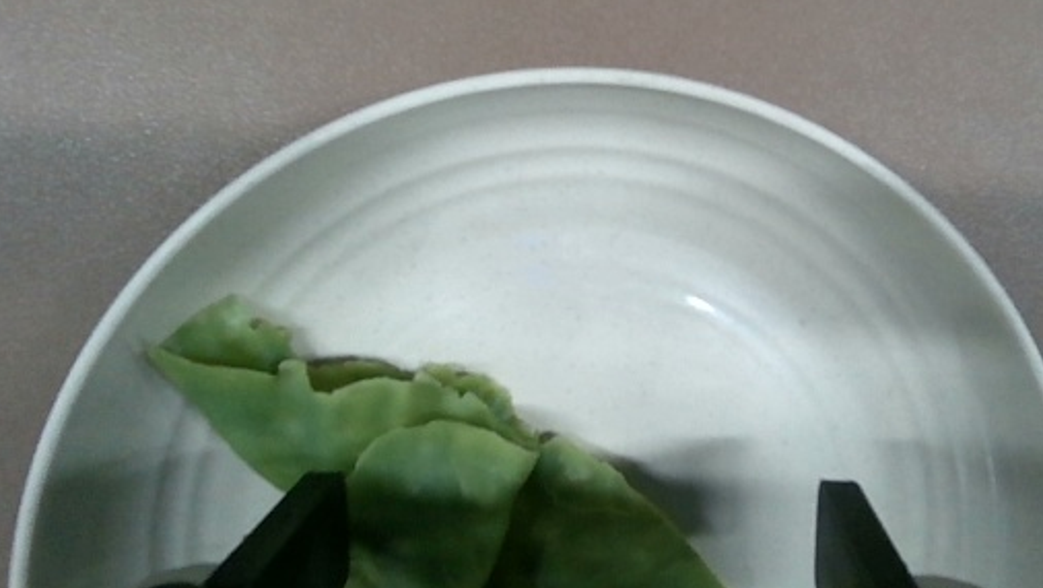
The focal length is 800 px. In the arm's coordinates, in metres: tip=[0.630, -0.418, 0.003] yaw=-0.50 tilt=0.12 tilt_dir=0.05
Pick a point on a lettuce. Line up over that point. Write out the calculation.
Lettuce: pixel (503, 578)
Spot straight below the gripper: (583, 517)
Error right in the image ≈ -0.016 m
Error up in the image ≈ -0.009 m
Image right, in the arm's axes = (cos(yaw), sin(yaw)) = (cos(-0.50), sin(-0.50)) = (0.878, -0.479)
Image up, in the arm's axes = (-sin(yaw), cos(yaw)) = (0.479, 0.878)
Move = error right × image right + error up × image up = -0.016 × (0.878, -0.479) + (-0.009) × (0.479, 0.878) = (-0.018, 0.000) m
Goal = tip + move = (0.630, -0.418) + (-0.018, 0.000) = (0.612, -0.418) m
Distance to move = √((-0.018)² + 0.000²) = 0.018 m
Lined up to begin with (within 0.02 m)? 0.018 < 0.02, so yes
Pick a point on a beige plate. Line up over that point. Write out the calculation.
Beige plate: pixel (648, 248)
Spot straight below the gripper: (583, 517)
Error right in the image ≈ 0.014 m
Error up in the image ≈ 0.056 m
Image right, in the arm's axes = (cos(yaw), sin(yaw)) = (cos(-0.50), sin(-0.50)) = (0.878, -0.479)
Image up, in the arm's axes = (-sin(yaw), cos(yaw)) = (0.479, 0.878)
Move = error right × image right + error up × image up = 0.014 × (0.878, -0.479) + 0.056 × (0.479, 0.878) = (0.039, 0.042) m
Goal = tip + move = (0.630, -0.418) + (0.039, 0.042) = (0.669, -0.376) m
Distance to move = √(0.039² + 0.042²) = 0.057 m
Lined up to begin with (within 0.02 m)? 0.057 ≥ 0.02, so no
